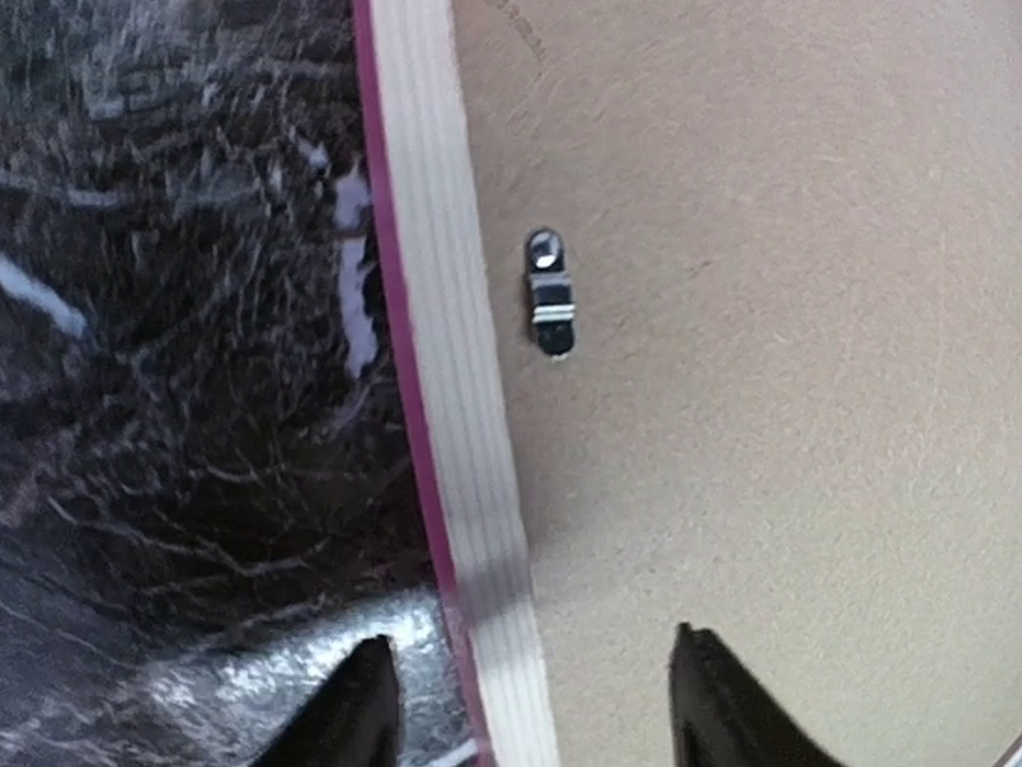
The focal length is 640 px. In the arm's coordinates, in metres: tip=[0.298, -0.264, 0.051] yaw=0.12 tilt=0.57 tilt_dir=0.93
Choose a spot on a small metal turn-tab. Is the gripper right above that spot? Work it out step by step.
Small metal turn-tab: pixel (551, 300)
Where the gripper would land: (472, 592)
Gap right in the picture ≈ 0.020 m
Gap up in the picture ≈ 0.059 m
Picture right, in the arm's axes = (cos(yaw), sin(yaw)) = (cos(0.12), sin(0.12)) = (0.993, 0.120)
Picture up, in the arm's axes = (-sin(yaw), cos(yaw)) = (-0.120, 0.993)
Move = gap right × picture right + gap up × picture up = 0.020 × (0.993, 0.120) + 0.059 × (-0.120, 0.993) = (0.013, 0.061) m
New position = tip + move = (0.298, -0.264) + (0.013, 0.061) = (0.311, -0.203) m
Distance to move = √(0.013² + 0.061²) = 0.062 m
Lined up (within 0.02 m)? 0.062 ≥ 0.02, so no
